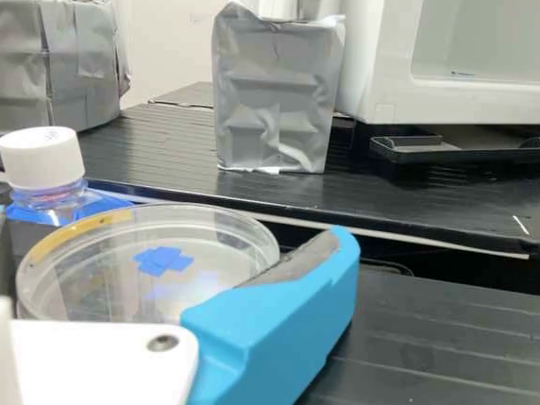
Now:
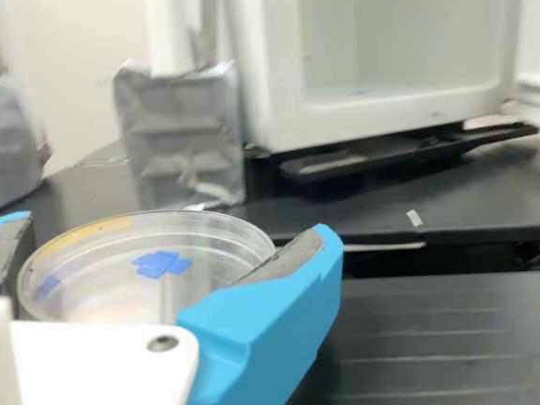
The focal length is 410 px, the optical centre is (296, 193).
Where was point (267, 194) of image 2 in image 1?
[347, 168]
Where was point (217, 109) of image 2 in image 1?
[316, 67]
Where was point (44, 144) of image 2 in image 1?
[125, 76]
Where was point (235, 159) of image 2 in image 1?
[323, 124]
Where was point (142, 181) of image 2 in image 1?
[224, 130]
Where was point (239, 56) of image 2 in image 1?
[347, 12]
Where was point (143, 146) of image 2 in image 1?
[232, 93]
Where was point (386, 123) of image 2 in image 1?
[491, 112]
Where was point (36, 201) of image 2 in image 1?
[109, 132]
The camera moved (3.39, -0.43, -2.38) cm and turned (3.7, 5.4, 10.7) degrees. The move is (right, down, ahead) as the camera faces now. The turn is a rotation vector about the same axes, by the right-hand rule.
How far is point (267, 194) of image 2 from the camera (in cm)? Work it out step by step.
Match in image 1: (347, 168)
Lens distortion: small
With the camera's turn undone = (347, 168) rotated by (-3.7, -5.4, -10.7) degrees = (305, 189)
Shift in x = 305 - 267 = 38 px
Pixels from centre = 305 - 296 = 9 px
Depth = (focal length · move right - pixels from centre · move ahead) / shift = (410 · 3.39 - 9 · (-2.38)) / 38 = (1389.9 - (-21.42)) / 38 = 1411.32 / 38 = 37.1 cm
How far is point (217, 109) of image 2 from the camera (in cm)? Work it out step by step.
Match in image 1: (316, 67)
Lens distortion: small
With the camera's turn undone = (316, 67) rotated by (-3.7, -5.4, -10.7) degrees = (257, 97)
Shift in x = 257 - 217 = 40 px
Pixels from centre = 257 - 296 = -39 px
Depth = (focal length · move right - pixels from centre · move ahead) / shift = (410 · 3.39 - (-39) · (-2.38)) / 40 = (1389.9 - 92.82) / 40 = 1297.08 / 40 = 32.4 cm
